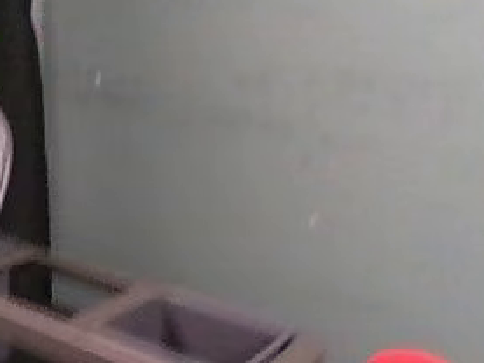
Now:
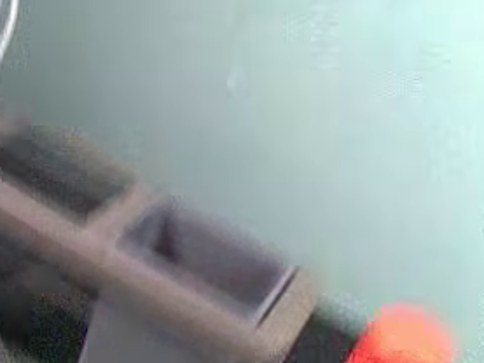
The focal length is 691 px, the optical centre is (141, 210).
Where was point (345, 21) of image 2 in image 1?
[401, 142]
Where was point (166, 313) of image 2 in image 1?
out of view
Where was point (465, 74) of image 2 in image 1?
out of view
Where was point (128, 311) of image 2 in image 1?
out of view
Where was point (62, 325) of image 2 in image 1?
out of view
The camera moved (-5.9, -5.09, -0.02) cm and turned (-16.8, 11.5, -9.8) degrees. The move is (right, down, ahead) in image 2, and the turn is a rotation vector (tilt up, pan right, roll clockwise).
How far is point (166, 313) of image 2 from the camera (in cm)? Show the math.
Same point in image 1: out of view, so can't triangulate
Depth by eye ≈ 24.4 cm
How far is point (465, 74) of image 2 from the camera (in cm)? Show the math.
Same point in image 1: out of view, so can't triangulate
Depth by eye ≈ 69.9 cm
